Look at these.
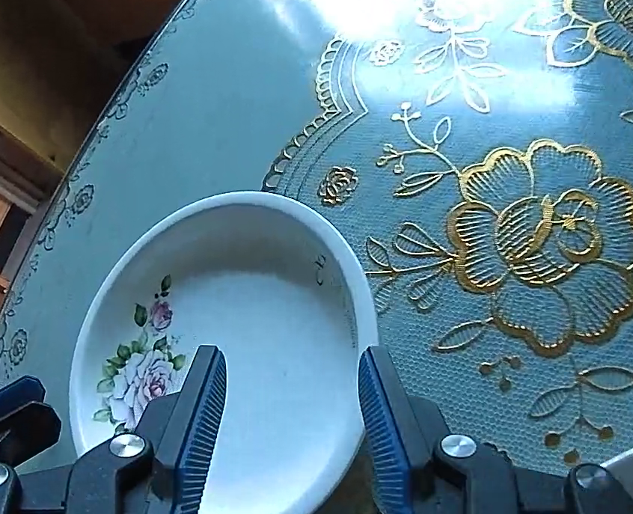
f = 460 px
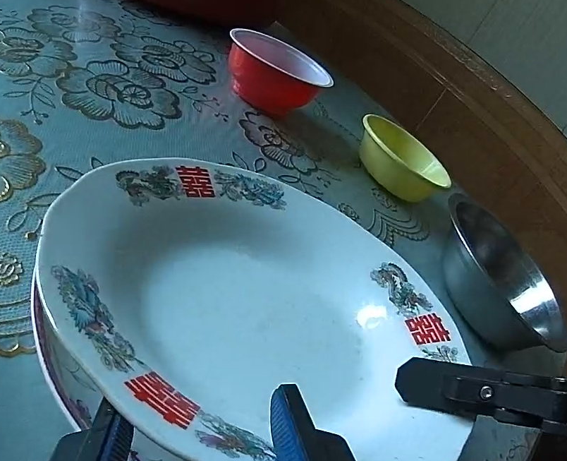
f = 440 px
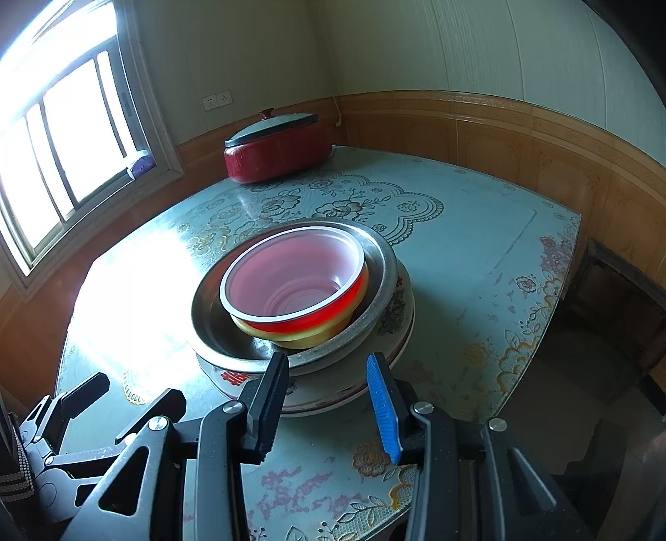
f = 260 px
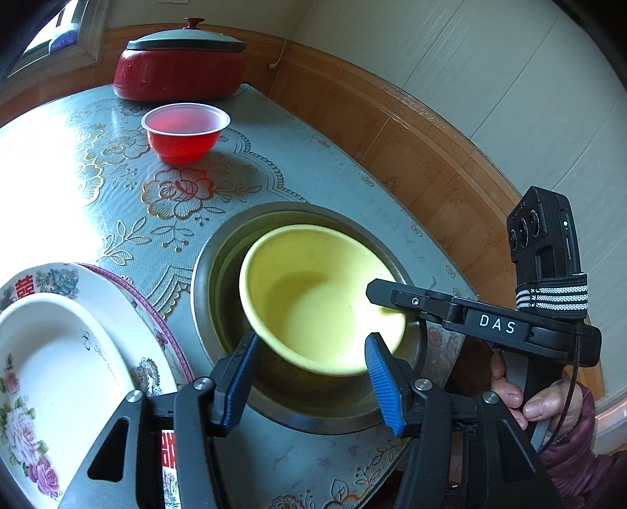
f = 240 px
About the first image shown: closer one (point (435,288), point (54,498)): point (54,498)
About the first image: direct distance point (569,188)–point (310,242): 11.2 cm
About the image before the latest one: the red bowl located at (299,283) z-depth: 24.0 cm
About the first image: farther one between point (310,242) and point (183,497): point (310,242)
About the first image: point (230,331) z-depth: 20.4 cm
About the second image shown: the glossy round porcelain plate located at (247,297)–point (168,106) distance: 21.5 cm
